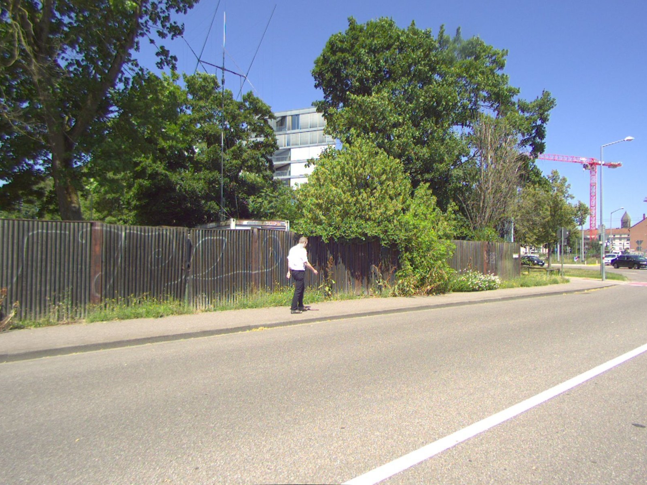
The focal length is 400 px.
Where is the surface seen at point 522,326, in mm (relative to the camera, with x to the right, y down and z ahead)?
(4076, 1663, 8366)

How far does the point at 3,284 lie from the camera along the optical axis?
24.5 feet

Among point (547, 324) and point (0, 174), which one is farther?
point (0, 174)

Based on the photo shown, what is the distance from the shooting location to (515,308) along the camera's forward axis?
1116 centimetres

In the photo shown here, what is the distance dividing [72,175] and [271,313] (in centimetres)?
1230

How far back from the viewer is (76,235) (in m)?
8.24

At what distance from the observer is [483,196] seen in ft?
68.9

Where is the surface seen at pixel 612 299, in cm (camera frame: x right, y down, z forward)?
(956, 182, 1370)

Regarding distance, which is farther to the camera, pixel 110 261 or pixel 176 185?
pixel 176 185

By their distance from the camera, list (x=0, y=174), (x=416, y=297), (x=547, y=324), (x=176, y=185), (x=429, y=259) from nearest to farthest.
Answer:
1. (x=547, y=324)
2. (x=416, y=297)
3. (x=429, y=259)
4. (x=0, y=174)
5. (x=176, y=185)

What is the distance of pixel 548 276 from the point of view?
839 inches

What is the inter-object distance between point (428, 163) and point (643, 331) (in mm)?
14347

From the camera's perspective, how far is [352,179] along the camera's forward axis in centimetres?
1689

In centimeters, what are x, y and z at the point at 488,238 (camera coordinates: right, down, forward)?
(773, -17, 1912)

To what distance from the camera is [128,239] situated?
8865mm

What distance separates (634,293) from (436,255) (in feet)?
26.0

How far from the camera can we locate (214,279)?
10241 mm

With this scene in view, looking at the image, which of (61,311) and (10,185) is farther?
(10,185)

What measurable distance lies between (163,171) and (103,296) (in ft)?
64.8

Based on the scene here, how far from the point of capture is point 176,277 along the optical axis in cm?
953

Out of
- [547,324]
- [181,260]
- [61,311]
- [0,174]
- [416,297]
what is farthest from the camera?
[0,174]

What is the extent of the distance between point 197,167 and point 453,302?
27.2m

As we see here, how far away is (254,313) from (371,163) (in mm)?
10076
